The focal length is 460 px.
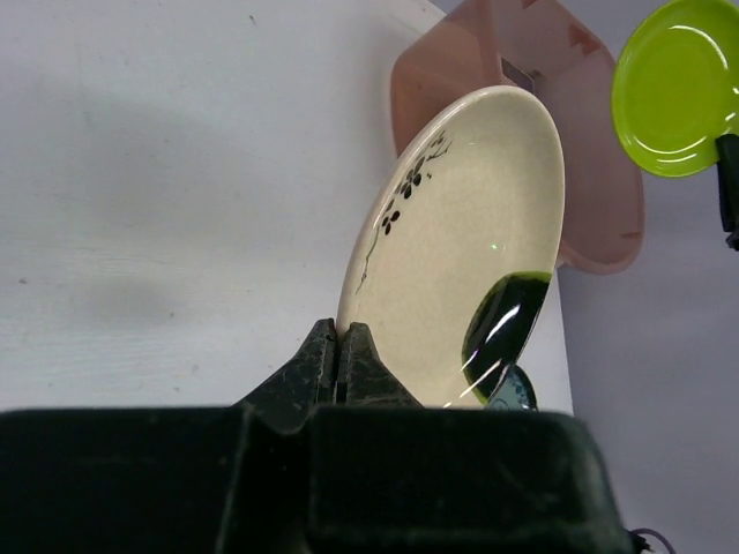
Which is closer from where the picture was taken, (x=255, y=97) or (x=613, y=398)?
(x=255, y=97)

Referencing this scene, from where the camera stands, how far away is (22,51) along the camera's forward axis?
299mm

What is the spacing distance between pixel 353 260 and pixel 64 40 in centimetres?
32.0

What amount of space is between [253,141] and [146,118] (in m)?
0.09

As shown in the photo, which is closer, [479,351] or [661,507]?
[479,351]

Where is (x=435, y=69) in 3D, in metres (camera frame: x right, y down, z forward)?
(0.080, -0.227, 0.483)

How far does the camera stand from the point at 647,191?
746 millimetres

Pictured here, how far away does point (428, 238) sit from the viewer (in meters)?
0.18

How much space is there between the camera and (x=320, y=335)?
0.13 meters

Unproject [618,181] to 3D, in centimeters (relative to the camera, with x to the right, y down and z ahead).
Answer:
(39.8, -15.4, 69.4)

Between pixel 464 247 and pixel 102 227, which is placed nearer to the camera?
pixel 464 247

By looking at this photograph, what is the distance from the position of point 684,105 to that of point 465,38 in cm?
21.3

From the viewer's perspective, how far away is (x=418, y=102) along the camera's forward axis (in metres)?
0.51

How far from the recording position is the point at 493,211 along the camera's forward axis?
20.7 cm

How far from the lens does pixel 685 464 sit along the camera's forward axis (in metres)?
0.70

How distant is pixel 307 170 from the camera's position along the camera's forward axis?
0.45 metres

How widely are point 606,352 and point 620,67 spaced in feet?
1.75

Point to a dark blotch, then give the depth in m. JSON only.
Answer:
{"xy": [497, 328], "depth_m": 0.232}
